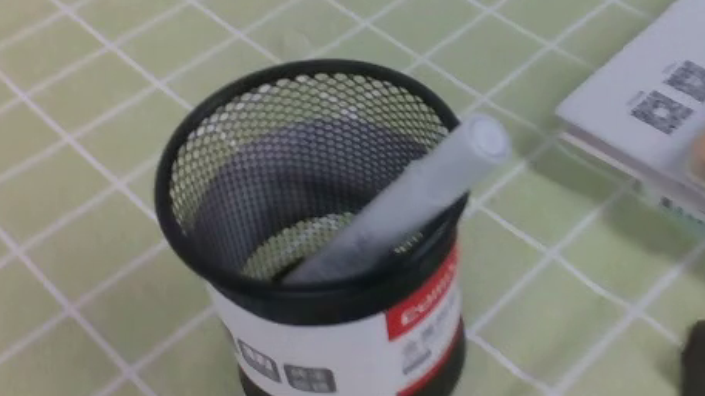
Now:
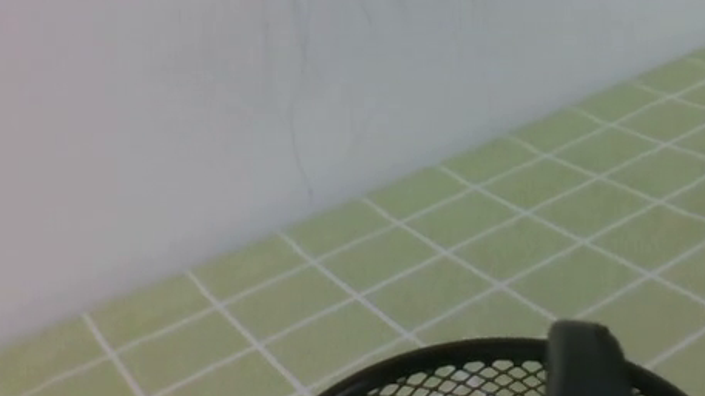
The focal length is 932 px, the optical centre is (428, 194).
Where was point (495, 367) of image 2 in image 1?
[316, 78]
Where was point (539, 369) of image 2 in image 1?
[345, 78]
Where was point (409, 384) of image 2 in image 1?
[259, 92]
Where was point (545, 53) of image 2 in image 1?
out of view
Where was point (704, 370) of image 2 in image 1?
[467, 56]
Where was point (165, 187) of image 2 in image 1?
out of view
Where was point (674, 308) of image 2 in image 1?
[449, 6]
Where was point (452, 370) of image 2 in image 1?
[288, 82]
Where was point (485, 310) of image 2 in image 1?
[301, 11]
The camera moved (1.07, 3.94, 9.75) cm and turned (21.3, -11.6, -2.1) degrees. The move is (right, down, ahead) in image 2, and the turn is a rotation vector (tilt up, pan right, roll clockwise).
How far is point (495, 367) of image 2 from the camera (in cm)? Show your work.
In image 1: (316, 78)
Lens distortion: small
With the camera's turn undone = (316, 78) rotated by (-21.3, 11.6, 2.1) degrees = (505, 430)
Shift in y = 430 - 367 = 63 px
Pixels from centre = 430 - 194 = 236 px
Depth = (focal length * move down - pixels from centre * move ahead) / shift = (932 * 3.94 - 236 * 9.75) / 63 = (3672.08 - 2301) / 63 = 1371.08 / 63 = 21.8 cm
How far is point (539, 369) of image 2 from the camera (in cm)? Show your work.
In image 1: (345, 78)
Lens distortion: small
With the camera's turn undone = (345, 78) rotated by (-21.3, 11.6, 2.1) degrees = (535, 432)
Shift in y = 432 - 369 = 63 px
Pixels from centre = 432 - 194 = 238 px
Depth = (focal length * move down - pixels from centre * move ahead) / shift = (932 * 3.94 - 238 * 9.75) / 63 = (3672.08 - 2320.5) / 63 = 1351.58 / 63 = 21.5 cm
